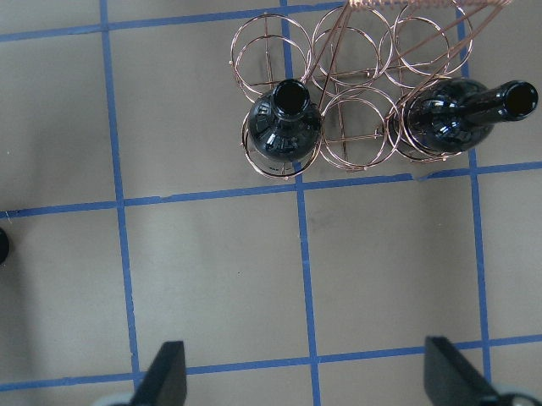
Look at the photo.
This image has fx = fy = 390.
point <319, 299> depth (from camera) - 53.1 cm
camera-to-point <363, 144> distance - 52.5 cm
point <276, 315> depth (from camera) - 53.1 cm
